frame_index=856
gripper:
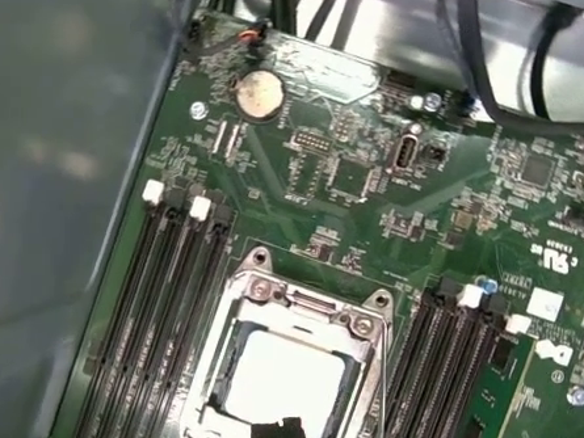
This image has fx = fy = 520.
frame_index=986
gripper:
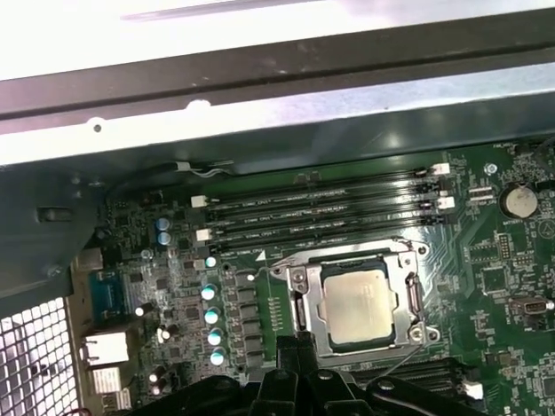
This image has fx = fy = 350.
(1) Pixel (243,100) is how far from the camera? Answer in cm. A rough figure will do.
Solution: 8 centimetres
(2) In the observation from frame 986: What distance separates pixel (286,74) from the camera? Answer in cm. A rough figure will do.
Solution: 8 centimetres
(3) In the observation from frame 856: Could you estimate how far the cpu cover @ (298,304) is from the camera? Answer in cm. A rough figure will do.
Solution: 22 centimetres
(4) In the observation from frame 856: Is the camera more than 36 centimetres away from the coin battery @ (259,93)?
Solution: no
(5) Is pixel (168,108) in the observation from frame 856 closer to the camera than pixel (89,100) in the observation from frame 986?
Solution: no
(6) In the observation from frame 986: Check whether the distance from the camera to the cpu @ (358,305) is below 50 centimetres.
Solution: yes
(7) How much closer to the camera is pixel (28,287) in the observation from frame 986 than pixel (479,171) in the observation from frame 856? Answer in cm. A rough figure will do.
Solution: 8 centimetres
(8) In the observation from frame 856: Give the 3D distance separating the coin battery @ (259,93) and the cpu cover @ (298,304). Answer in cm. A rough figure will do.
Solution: 9 centimetres
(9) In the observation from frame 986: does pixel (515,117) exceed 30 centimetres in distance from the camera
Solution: no
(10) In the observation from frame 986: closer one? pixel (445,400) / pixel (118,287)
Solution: pixel (445,400)
